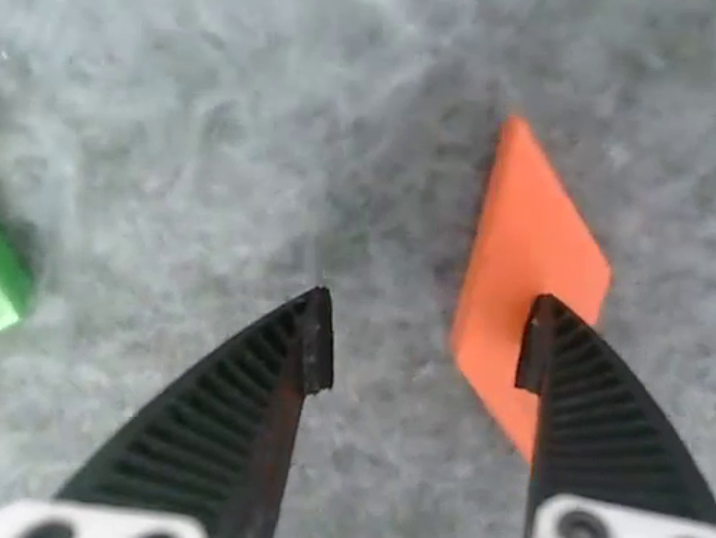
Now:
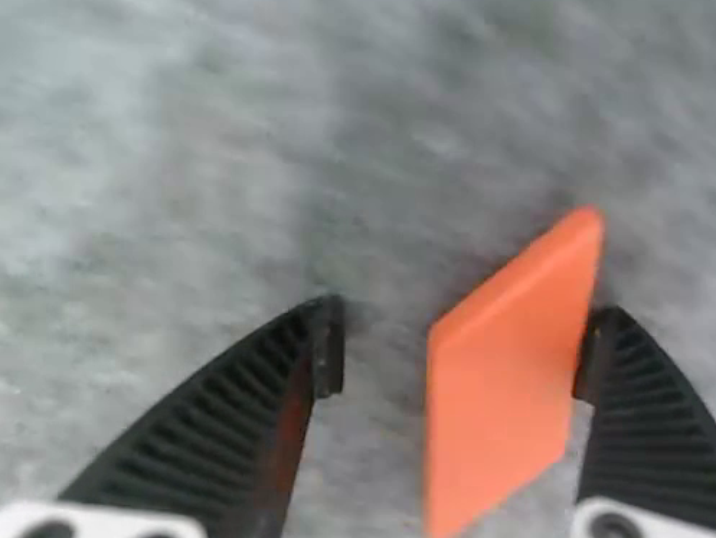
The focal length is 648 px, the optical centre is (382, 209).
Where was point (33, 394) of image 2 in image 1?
hidden
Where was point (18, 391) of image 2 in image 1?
hidden
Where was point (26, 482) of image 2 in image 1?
hidden
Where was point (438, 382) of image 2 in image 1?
hidden
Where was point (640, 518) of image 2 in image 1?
on the gripper
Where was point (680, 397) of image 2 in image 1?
on the gripper
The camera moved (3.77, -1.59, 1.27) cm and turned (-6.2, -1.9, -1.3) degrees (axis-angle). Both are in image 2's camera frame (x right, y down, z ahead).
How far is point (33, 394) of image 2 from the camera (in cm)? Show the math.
In image 1: hidden, so can't triangulate
Estimated depth ~ 12.9 cm
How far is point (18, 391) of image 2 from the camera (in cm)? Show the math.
In image 1: hidden, so can't triangulate
Estimated depth ~ 12.8 cm
